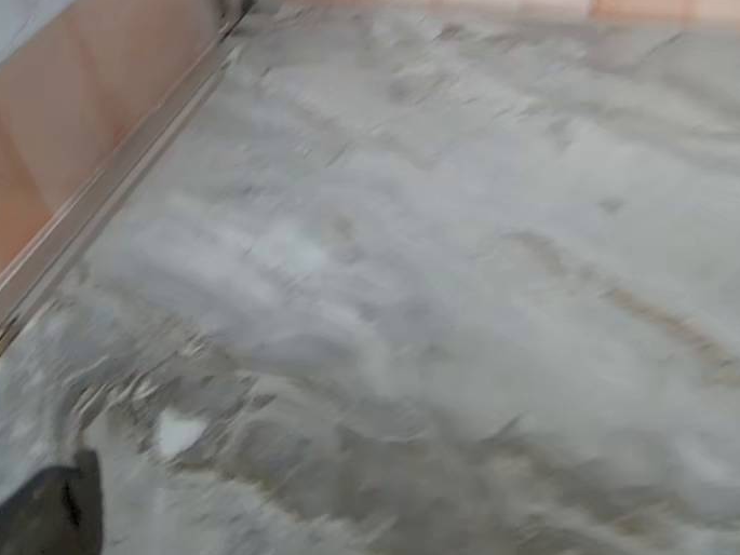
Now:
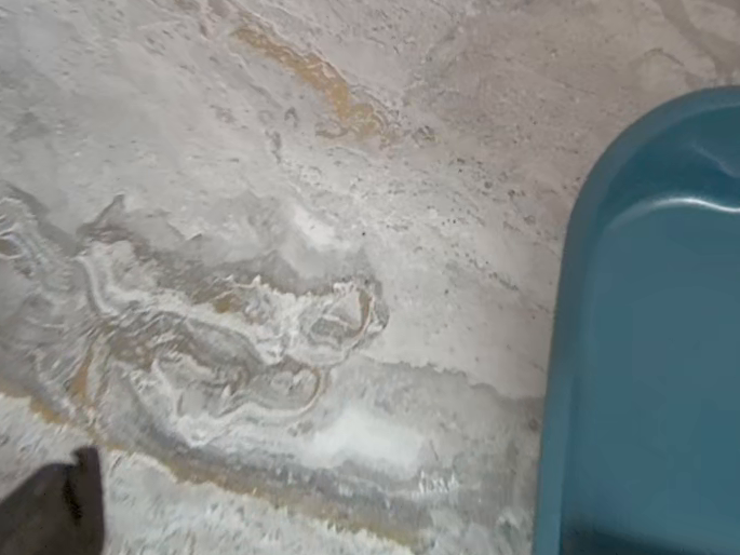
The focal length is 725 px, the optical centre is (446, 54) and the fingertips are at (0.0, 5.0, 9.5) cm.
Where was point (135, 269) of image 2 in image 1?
[536, 484]
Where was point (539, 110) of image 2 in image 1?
out of view
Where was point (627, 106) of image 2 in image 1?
out of view
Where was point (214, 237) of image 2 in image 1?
[610, 461]
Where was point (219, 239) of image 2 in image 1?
[615, 464]
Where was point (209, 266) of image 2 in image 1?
[607, 488]
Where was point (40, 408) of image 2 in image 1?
out of view
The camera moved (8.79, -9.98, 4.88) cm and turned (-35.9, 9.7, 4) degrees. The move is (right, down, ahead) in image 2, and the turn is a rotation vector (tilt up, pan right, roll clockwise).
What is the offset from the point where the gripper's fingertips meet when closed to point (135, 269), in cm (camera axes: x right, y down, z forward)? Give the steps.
Same point in image 1: (536, 484)
Lens distortion: small
Corrected for the turn = (536, 484) rotated by (35.9, -9.7, -4) degrees = (416, -16)
Shift in y = -16 − 269 = -285 px
Pixels from centre = -16 − 54 = -70 px
Depth = (focal length × move down − pixels from centre × move ahead) / shift = (725 × (-9.98) − (-70) × 4.88) / (-285) = (-7235.5 − (-341.6)) / (-285) = -6893.9 / (-285) = 24.2 cm
Right of the camera ≈ -10.4 cm
Down from the camera ≈ 6.7 cm
From the fingertips = (right, down, depth) − fingertips = (-10.4, 6.7, 24.2) − (0.0, 5.0, 9.5) = (-10.4, 1.7, 14.7) cm
Would the fingertips close on that exact spot? no
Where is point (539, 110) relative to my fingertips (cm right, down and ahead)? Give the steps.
Same point in image 1: out of view, so can't triangulate
Depth by eye ≈ 24.9 cm
Right of the camera = (x − centre x) × depth / focal length = (539 − 446) × 24.9 / 725 = 3.2 cm
Down from the camera = (y − centre y) × depth / focal length = (110 − 54) × 24.9 / 725 = 1.9 cm
From the fingertips = (right, down, depth) − fingertips = (3.2, 1.9, 24.9) − (0.0, 5.0, 9.5) = (3.2, -3.1, 15.4) cm
Would the fingertips close on that exact spot? no
